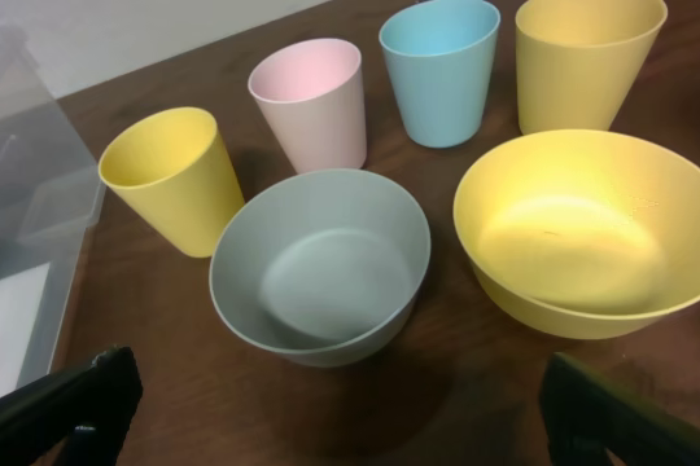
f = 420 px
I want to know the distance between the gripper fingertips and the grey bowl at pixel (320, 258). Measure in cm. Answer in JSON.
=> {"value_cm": 18.1}
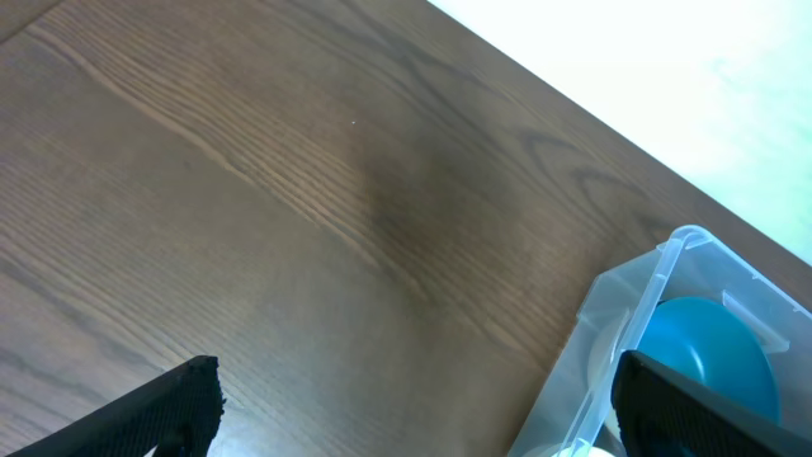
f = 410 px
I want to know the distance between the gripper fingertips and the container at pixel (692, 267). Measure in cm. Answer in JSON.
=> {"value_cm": 42.1}
